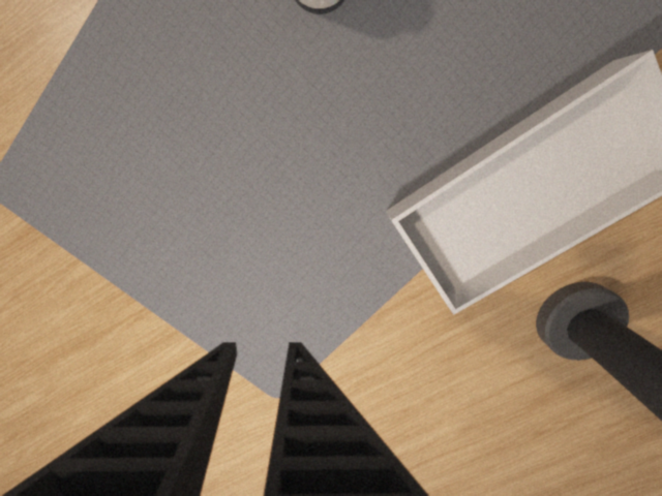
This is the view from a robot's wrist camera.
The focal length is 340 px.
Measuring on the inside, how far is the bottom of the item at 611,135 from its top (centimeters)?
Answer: 4
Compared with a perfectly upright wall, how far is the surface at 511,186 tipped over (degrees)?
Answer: 90
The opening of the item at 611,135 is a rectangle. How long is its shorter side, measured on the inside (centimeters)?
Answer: 11
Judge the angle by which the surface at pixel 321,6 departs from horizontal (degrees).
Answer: 90
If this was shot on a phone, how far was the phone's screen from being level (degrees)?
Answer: 18
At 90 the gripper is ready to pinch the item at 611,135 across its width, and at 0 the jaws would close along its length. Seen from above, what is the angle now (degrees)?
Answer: 36
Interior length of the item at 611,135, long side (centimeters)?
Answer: 23
